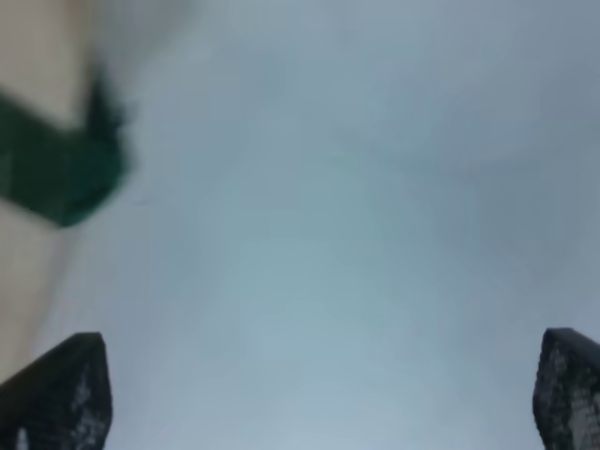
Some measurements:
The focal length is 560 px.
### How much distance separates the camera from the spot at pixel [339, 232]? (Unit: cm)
It's about 24.0 centimeters away.

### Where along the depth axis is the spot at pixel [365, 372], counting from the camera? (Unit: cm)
Somewhere near 25.0 centimeters.

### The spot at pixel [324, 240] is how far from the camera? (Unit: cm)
Somewhere near 24.1 centimeters.

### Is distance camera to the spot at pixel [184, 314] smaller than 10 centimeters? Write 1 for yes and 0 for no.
0

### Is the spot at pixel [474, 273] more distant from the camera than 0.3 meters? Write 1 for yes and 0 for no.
0

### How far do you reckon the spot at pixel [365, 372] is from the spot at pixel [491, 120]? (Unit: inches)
Straight line: 4.7 inches.

